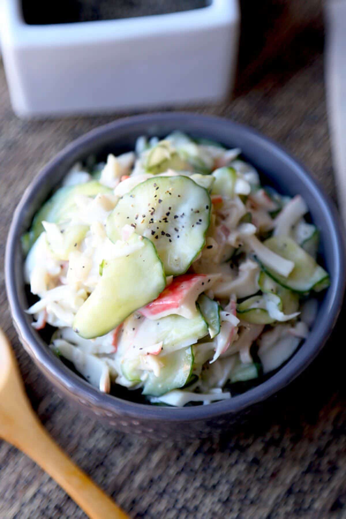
Query: Planning a pinch grasp on the sliced cucumber with green skin @ (166,219): how wide is it?
Result: My estimate is 3.3 cm.
